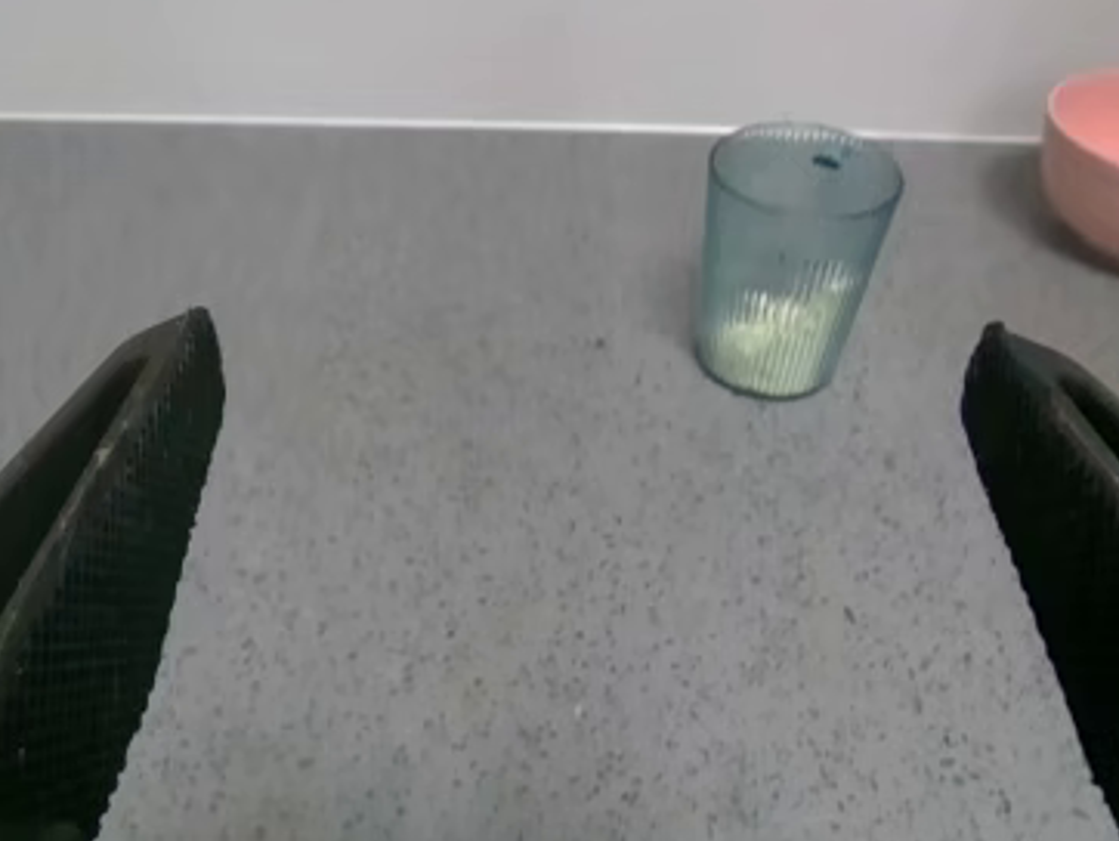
<question>the pale blue-green ribbed cup how wide
[cm]</question>
<answer>7.4</answer>
<question>Along whichever side is longest, how long is the pale blue-green ribbed cup (cm)?</question>
<answer>12.8</answer>
